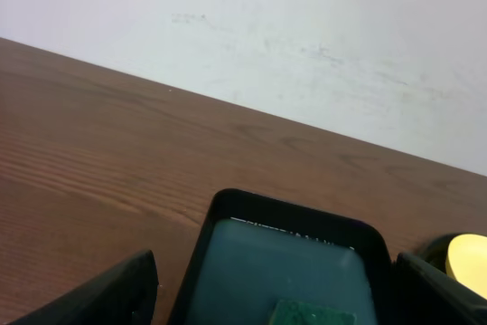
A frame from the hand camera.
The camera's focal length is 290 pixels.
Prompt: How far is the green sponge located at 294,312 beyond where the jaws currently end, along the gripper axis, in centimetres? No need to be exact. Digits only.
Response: 8

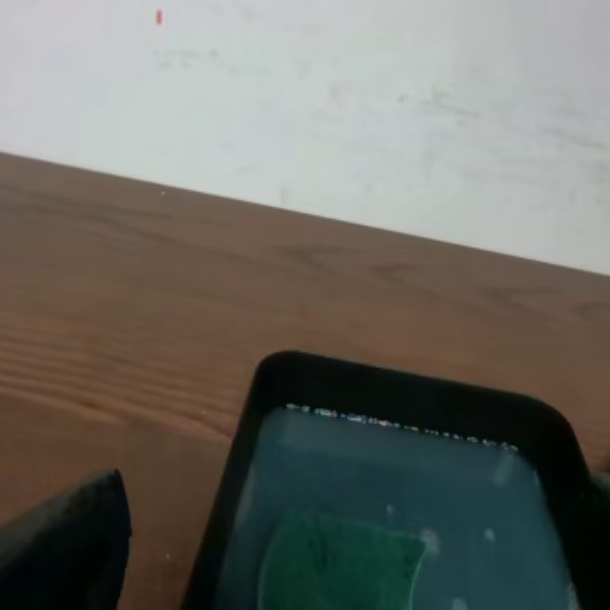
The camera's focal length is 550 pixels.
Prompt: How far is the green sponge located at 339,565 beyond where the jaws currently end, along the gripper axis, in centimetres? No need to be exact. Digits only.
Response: 9

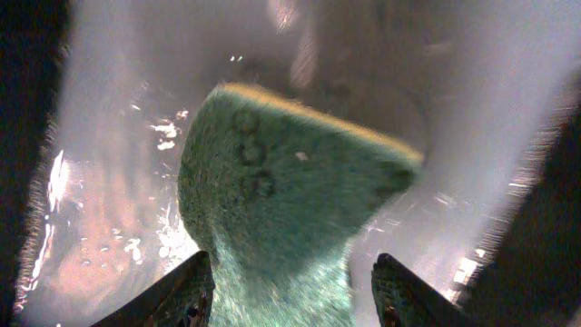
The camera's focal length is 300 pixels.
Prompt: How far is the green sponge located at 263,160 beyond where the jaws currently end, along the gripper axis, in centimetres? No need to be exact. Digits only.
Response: 2

